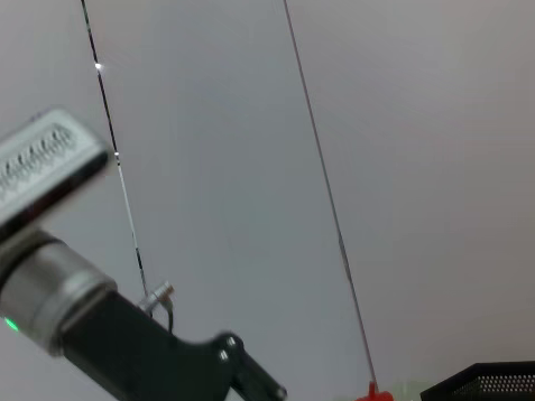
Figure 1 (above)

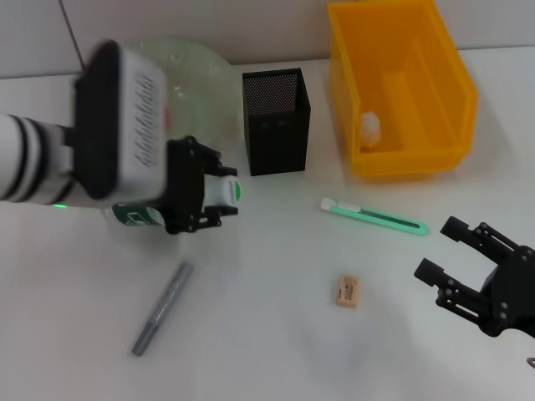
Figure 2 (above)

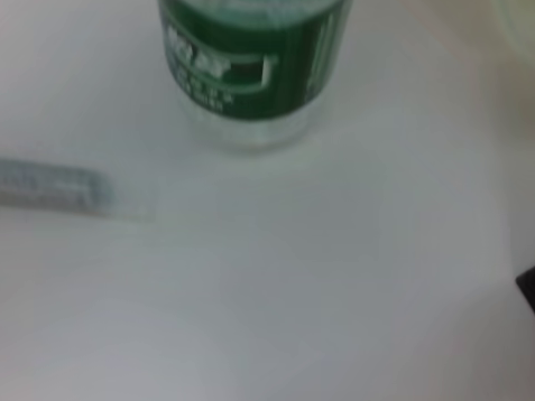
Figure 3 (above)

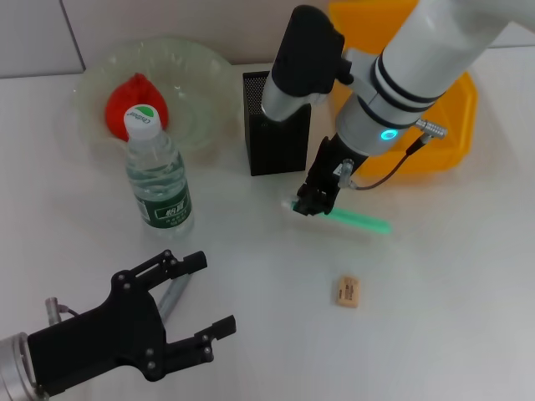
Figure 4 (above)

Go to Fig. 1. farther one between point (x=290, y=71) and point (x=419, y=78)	point (x=290, y=71)
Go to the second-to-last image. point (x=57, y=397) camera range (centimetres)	22.0
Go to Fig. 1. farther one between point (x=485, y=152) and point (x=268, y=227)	point (x=268, y=227)
